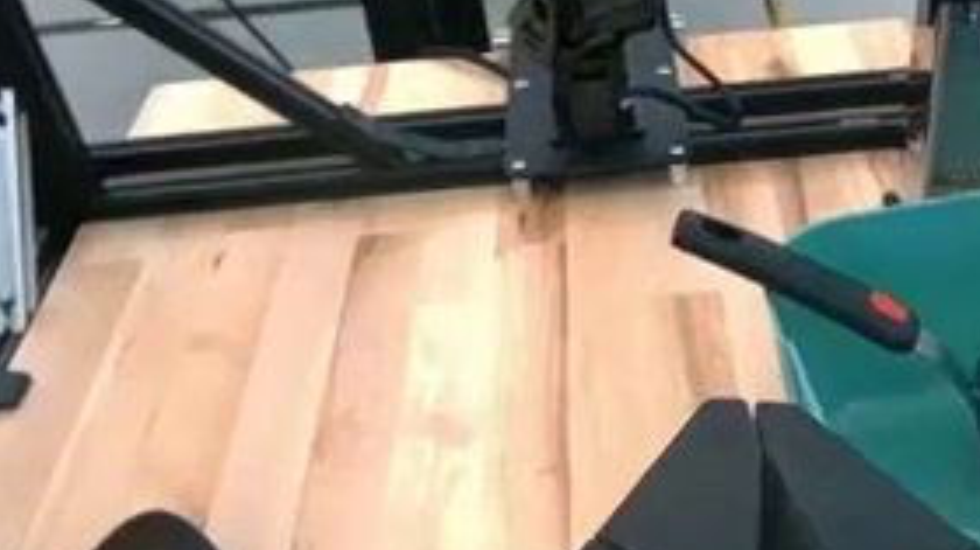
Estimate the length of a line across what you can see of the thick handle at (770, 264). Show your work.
Physical size: about 11.6 cm
Edges: (681, 221), (917, 337)
Size in the image = sqrt((917 - 681)^2 + (337 - 221)^2) = 263 px
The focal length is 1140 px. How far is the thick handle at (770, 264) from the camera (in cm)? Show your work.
Depth = focal length * physical size / size in the image = 1140 * 11.6 / 263 = 50.3 cm
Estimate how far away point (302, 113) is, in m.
0.752
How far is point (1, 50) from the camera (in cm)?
69.6
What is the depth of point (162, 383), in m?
0.655
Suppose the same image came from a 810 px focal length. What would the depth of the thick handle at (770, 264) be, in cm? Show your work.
Depth = focal length * physical size / size in the image = 810 * 11.6 / 263 = 35.7 cm
